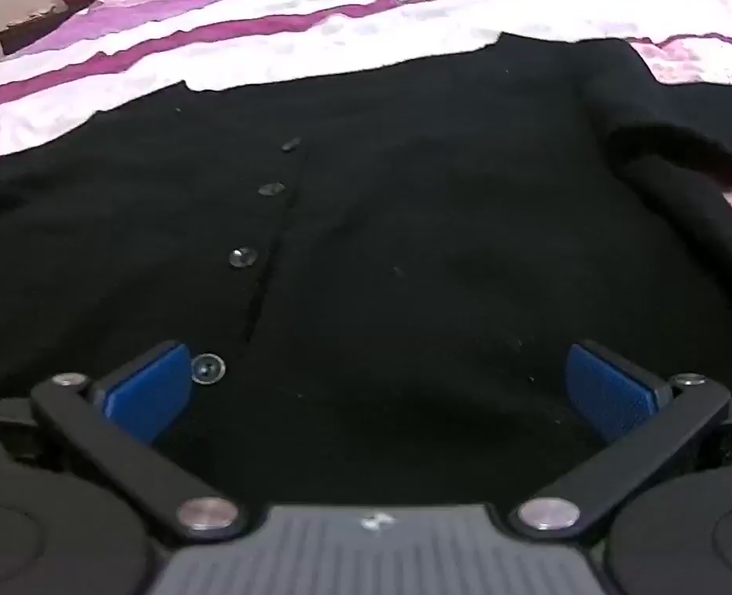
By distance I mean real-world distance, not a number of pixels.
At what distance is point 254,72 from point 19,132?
0.25 meters

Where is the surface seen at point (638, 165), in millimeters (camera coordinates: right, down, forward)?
(123, -56, 238)

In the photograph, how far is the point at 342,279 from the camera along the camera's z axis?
220 millimetres

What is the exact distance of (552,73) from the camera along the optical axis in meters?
0.35

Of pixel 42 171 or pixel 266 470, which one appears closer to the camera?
pixel 266 470

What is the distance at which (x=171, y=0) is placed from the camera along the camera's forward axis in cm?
128.7

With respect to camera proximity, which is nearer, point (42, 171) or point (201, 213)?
point (201, 213)

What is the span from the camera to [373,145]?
0.31 m

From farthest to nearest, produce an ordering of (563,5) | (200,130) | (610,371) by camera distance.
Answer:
1. (563,5)
2. (200,130)
3. (610,371)

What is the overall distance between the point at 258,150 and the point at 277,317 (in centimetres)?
15.2

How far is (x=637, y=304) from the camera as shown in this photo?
188 mm

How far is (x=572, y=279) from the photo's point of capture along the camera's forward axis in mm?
203

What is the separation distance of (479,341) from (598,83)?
0.645 ft

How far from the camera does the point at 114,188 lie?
1.046 feet

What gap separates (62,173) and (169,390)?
29.2 centimetres

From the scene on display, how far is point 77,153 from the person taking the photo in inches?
14.47

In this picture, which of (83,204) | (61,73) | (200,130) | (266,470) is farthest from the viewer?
(61,73)

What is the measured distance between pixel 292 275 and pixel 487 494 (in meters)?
0.12

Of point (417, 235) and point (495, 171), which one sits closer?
point (417, 235)

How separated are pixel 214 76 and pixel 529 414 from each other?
0.44 metres

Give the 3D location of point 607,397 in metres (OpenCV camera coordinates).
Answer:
(0.049, 0.022, 0.111)

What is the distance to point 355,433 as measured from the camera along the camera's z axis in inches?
6.71

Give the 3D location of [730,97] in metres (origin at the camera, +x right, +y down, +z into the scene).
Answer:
(0.220, -0.113, 0.287)
